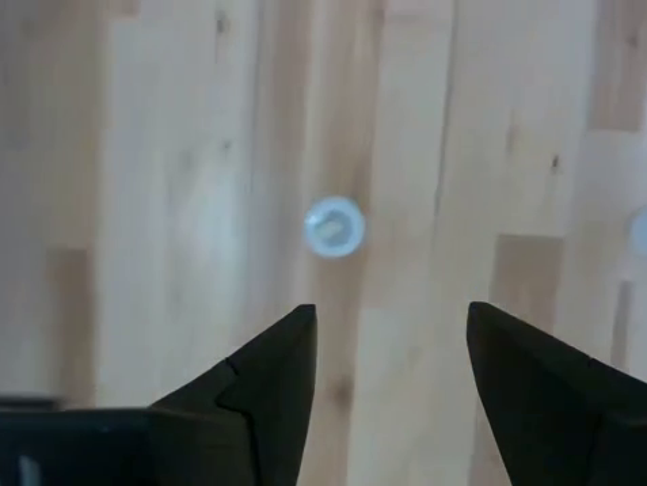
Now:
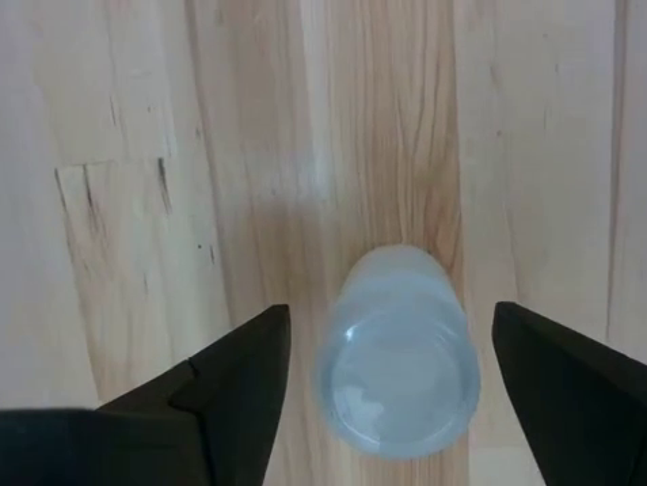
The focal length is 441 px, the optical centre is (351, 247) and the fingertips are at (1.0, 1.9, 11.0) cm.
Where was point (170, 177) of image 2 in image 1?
[231, 152]
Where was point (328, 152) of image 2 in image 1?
[312, 152]
